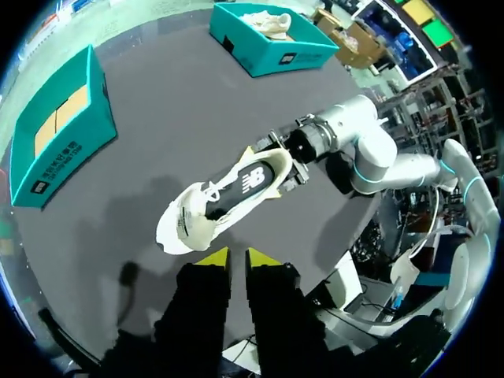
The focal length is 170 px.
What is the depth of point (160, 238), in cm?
26.1
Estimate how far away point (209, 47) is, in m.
0.389
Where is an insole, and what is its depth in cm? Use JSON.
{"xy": [256, 176], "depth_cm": 33.4}
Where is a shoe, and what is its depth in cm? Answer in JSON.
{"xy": [200, 218], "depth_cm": 25.6}
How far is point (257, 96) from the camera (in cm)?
40.9
